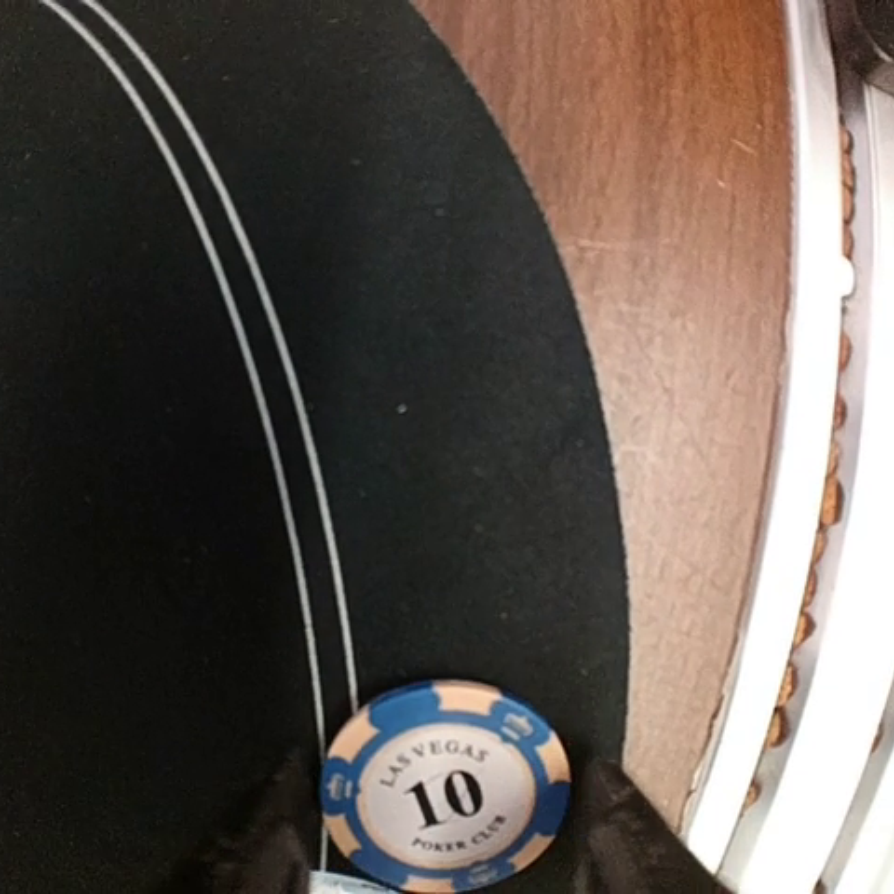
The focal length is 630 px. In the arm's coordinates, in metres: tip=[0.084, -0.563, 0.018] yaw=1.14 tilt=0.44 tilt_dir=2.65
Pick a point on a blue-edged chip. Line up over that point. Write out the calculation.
Blue-edged chip: at (447, 773)
Spot straight below the gripper: (443, 790)
Error right in the image ~ 0.001 m
Error up in the image ~ 0.006 m
Image right, in the arm's axes = (cos(yaw), sin(yaw)) = (cos(1.14), sin(1.14)) = (0.418, 0.909)
Image up, in the arm's axes = (-sin(yaw), cos(yaw)) = (-0.909, 0.418)
Move = error right * image right + error up * image up = 0.001 * (0.418, 0.909) + 0.006 * (-0.909, 0.418) = (-0.005, 0.003) m
Goal = tip + move = (0.084, -0.563) + (-0.005, 0.003) = (0.079, -0.560) m
Length of the move = sqrt((-0.005)**2 + 0.003**2) = 0.006 m
Lined up before the move (within 0.02 m)? 0.006 < 0.02, so yes
